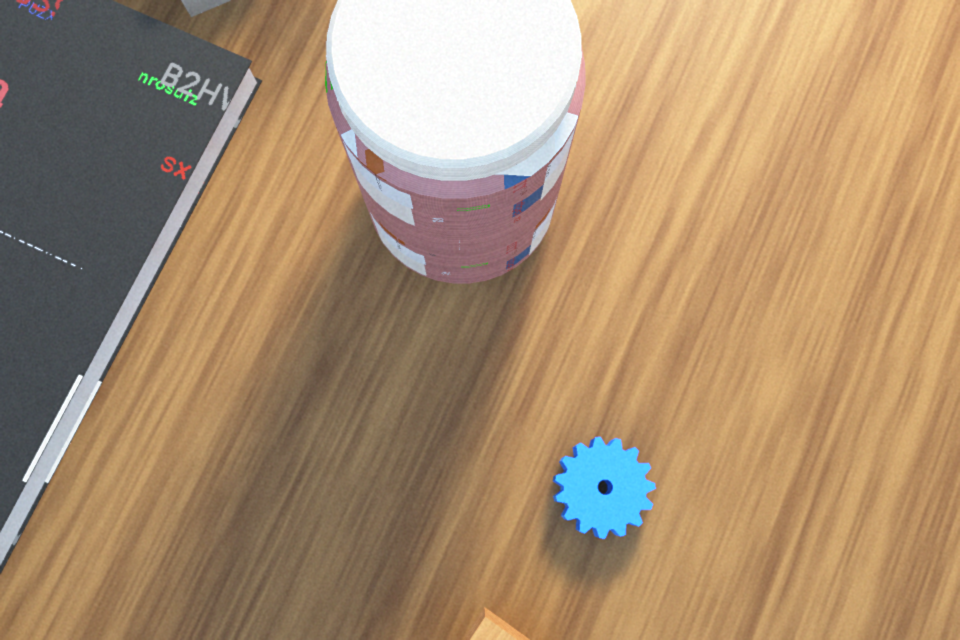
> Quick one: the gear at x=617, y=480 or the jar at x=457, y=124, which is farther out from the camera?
It would be the gear.
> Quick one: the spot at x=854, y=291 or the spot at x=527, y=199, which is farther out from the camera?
It would be the spot at x=854, y=291.
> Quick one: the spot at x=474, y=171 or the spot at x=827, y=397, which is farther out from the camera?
It would be the spot at x=827, y=397.
